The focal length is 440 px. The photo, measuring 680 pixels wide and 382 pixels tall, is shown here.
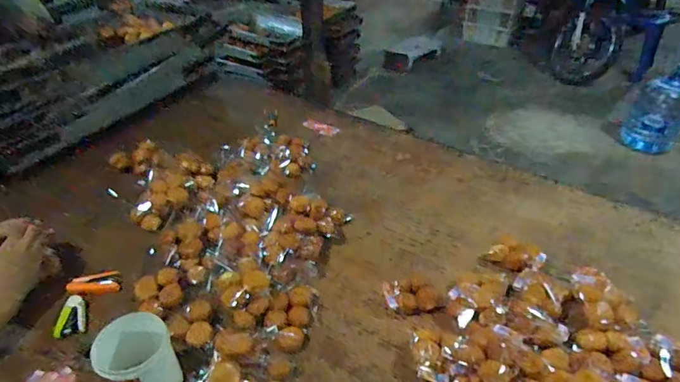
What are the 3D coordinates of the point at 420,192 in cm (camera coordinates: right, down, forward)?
(21.8, 0.4, 118.1)

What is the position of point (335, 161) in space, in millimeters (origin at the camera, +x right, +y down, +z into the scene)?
(-12, -87, 1298)

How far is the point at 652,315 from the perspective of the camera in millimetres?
898

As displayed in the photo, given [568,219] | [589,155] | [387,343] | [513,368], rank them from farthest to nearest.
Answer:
[589,155] > [568,219] > [387,343] > [513,368]

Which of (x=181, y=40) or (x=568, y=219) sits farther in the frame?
(x=181, y=40)

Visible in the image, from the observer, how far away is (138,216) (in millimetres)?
1054

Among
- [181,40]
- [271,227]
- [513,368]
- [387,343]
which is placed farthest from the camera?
[181,40]

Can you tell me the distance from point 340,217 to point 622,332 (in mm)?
605

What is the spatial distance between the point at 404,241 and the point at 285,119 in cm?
69.9

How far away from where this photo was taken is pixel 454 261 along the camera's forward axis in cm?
98.8

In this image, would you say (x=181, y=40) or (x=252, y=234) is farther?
(x=181, y=40)

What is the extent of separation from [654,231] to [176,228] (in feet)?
3.74

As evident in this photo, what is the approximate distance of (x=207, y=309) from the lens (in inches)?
33.08

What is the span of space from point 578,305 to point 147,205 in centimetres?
96.9

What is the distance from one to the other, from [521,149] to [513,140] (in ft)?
0.41

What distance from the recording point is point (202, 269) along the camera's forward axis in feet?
3.08

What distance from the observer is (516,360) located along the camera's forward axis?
70.3cm

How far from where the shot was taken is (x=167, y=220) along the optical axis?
1078 mm

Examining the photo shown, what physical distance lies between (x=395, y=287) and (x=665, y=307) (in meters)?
0.57

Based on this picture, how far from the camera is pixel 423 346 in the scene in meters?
0.77

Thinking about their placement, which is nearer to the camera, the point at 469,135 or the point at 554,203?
the point at 554,203

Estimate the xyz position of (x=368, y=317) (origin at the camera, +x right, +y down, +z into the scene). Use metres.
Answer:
(0.055, 0.246, 0.853)

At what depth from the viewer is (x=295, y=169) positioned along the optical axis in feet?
4.05
